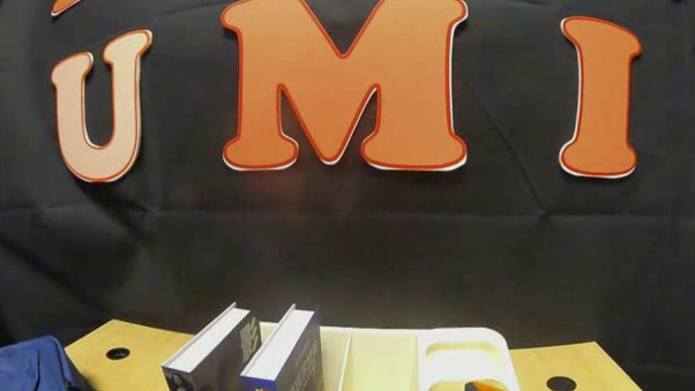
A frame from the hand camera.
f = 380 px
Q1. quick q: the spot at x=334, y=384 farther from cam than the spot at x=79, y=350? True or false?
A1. False.

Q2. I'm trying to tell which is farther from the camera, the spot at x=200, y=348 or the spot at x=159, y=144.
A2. The spot at x=159, y=144.

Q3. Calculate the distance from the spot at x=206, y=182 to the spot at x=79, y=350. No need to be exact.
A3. 21 inches.

